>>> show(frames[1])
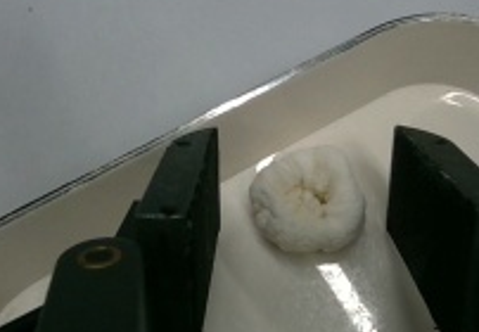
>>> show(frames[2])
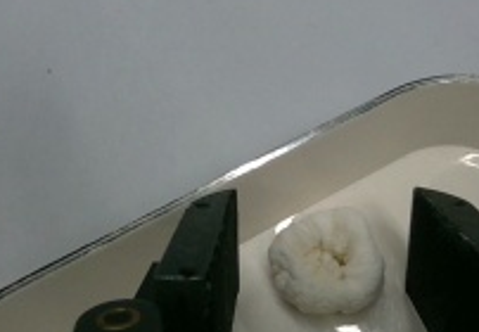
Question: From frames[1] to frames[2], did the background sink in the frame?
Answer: Yes.

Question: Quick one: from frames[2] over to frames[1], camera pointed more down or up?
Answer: Down.

